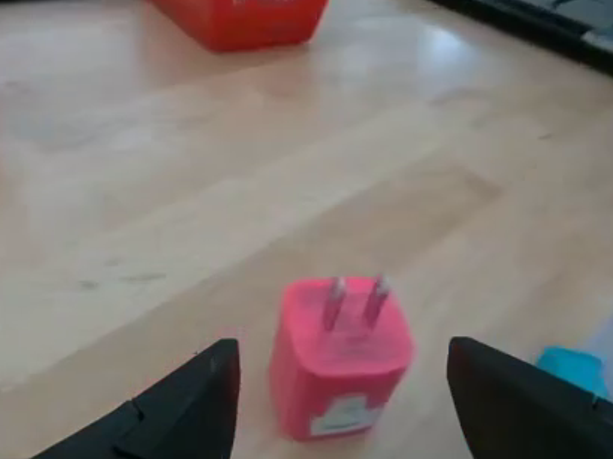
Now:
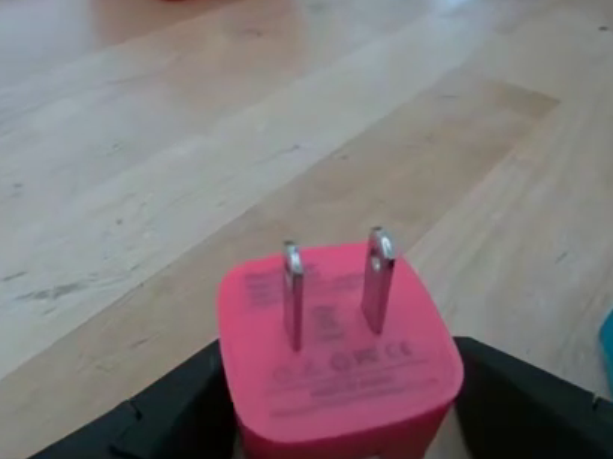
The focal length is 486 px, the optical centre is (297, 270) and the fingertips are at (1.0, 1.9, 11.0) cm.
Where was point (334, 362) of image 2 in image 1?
[347, 340]
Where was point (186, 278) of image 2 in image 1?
[234, 281]
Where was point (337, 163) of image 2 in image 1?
[339, 214]
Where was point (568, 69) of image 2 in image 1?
[514, 165]
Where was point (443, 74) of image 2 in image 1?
[424, 154]
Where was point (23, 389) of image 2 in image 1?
[122, 341]
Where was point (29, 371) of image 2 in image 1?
[126, 330]
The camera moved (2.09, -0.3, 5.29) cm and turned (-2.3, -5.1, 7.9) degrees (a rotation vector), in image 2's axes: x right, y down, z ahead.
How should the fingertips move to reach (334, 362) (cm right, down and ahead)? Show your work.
Match in image 1: (347, 340)
Lens distortion: small
Without the rotation = (347, 340) rotated by (2.3, 5.1, -7.9) degrees = (399, 310)
Shift in x = 399 - 334 = 65 px
Pixels from centre = 399 - 297 = 102 px
Depth = (focal length * move right - pixels from centre * move ahead) / shift = (486 * 2.09 - 102 * 5.29) / 65 = (1015.74 - 539.58) / 65 = 476.16 / 65 = 7.3 cm
Right of the camera = (x - centre x) * depth / focal length = (334 - 297) * 7.3 / 486 = 0.6 cm
Down from the camera = (y - centre y) * depth / focal length = (362 - 270) * 7.3 / 486 = 1.4 cm
From the fingertips = (right, down, depth) - fingertips = (0.6, 1.4, 7.3) - (1.0, 1.9, 11.0) = (-0.4, -0.5, -3.7) cm
Would closing now pinch that exact spot? maybe
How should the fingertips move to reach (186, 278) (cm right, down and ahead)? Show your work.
Match in image 1: (234, 281)
Lens distortion: small
Without the rotation = (234, 281) rotated by (2.3, 5.1, -7.9) degrees = (278, 267)
Shift in x = 278 - 186 = 92 px
Pixels from centre = 278 - 297 = -19 px
Depth = (focal length * move right - pixels from centre * move ahead) / shift = (486 * 2.09 - (-19) * 5.29) / 92 = (1015.74 - (-100.51)) / 92 = 1116.25 / 92 = 12.1 cm
Right of the camera = (x - centre x) * depth / focal length = (186 - 297) * 12.1 / 486 = -2.8 cm
Down from the camera = (y - centre y) * depth / focal length = (278 - 270) * 12.1 / 486 = 0.2 cm
From the fingertips = (right, down, depth) - fingertips = (-2.8, 0.2, 12.1) - (1.0, 1.9, 11.0) = (-3.8, -1.7, 1.1) cm
Would closing now pinch that exact spot? no
